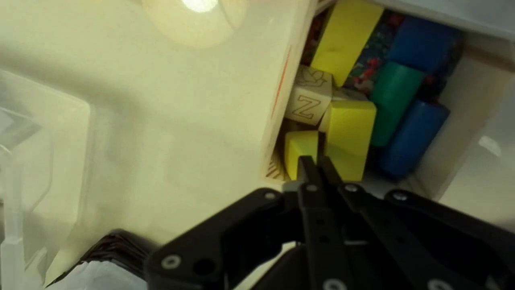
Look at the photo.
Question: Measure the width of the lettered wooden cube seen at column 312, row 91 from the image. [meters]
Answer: Around 0.027 m

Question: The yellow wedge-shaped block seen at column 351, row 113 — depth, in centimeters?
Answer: Around 19.0 cm

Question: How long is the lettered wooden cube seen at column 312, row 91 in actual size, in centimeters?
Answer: Around 4.0 cm

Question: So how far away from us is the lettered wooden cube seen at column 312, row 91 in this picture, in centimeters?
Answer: Around 19.4 cm

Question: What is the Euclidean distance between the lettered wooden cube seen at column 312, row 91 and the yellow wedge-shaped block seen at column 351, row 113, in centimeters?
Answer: Around 2.9 cm

